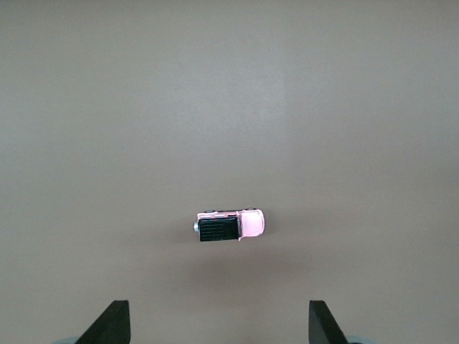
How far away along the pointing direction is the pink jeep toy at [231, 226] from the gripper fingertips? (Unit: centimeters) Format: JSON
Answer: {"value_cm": 39.3}
